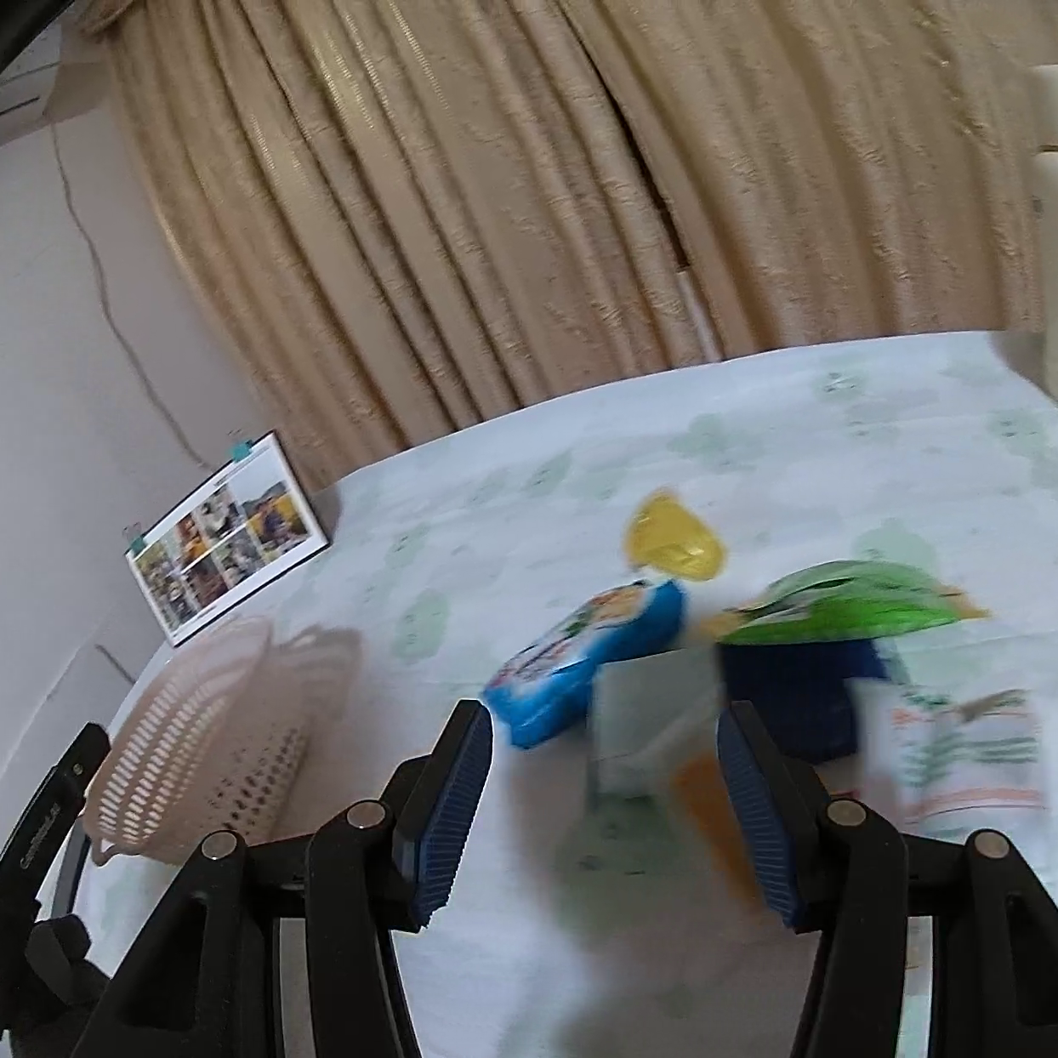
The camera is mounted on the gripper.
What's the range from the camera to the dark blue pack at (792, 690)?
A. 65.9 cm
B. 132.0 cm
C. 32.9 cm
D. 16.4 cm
D
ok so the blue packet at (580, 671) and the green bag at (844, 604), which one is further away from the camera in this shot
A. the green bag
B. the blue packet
B
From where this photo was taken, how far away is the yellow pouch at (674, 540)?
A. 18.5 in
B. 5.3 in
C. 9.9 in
C
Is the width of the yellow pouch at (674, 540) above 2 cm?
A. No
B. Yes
B
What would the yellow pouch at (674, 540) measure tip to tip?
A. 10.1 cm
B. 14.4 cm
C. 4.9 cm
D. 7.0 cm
C
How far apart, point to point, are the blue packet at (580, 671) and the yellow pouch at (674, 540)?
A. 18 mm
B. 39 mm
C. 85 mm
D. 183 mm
C
